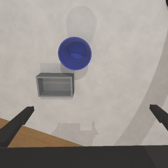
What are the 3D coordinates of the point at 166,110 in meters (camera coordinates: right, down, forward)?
(0.325, 0.104, 0.487)

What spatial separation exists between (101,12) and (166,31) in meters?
0.217

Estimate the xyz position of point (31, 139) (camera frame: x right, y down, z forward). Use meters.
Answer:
(-0.625, 0.662, 1.644)

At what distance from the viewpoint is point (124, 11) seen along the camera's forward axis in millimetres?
361

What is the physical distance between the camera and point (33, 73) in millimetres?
460

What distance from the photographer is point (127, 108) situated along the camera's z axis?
1.614ft

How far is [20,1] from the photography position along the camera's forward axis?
0.370 meters

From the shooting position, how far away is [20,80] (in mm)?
473

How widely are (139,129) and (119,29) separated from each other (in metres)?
0.408

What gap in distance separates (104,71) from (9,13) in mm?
356

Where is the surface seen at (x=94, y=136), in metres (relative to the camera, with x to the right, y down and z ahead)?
(0.047, 0.220, 0.554)

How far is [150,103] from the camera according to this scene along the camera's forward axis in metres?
0.478

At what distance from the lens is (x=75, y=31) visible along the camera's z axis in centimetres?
39.3

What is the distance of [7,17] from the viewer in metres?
0.390

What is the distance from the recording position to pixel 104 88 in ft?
1.525
